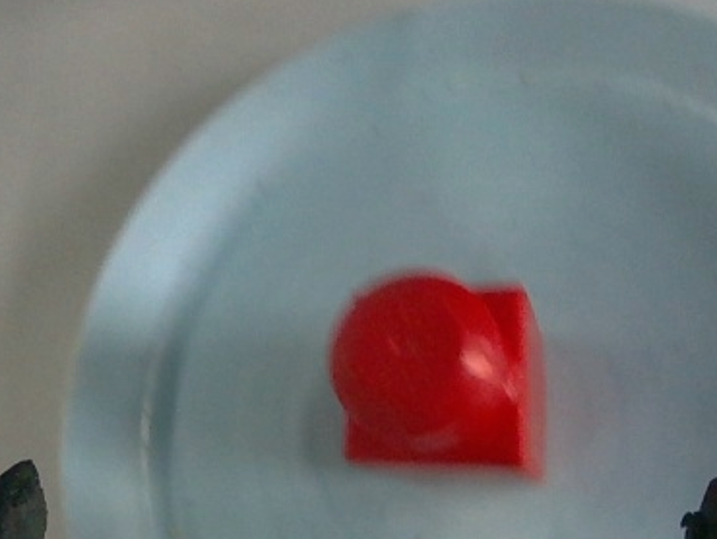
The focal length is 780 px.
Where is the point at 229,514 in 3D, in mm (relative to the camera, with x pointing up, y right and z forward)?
(-56, -30, 172)

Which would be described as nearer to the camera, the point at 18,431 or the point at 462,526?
the point at 462,526

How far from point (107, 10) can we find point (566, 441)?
18.4cm

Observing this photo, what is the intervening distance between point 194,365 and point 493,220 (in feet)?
0.257

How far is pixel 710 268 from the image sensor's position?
16.0cm

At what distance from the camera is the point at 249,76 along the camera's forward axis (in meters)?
0.213

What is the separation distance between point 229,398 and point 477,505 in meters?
0.062

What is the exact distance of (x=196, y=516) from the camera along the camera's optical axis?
17.3 centimetres

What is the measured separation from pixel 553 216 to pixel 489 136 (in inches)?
0.96

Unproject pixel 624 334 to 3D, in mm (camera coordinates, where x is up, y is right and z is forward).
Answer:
(-13, 53, 161)

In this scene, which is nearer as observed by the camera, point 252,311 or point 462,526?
point 462,526

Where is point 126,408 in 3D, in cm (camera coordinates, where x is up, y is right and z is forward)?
(-3.3, -5.6, 18.0)

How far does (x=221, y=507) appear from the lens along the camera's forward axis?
0.568 feet

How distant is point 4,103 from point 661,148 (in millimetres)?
190

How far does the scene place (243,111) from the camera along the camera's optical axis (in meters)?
0.189

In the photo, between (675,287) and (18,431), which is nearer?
(675,287)

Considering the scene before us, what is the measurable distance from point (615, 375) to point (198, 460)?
0.094 meters

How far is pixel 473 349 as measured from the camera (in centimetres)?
11.7

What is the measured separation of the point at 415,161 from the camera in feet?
0.609

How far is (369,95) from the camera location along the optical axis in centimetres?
19.2

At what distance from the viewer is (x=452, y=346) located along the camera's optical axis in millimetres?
116
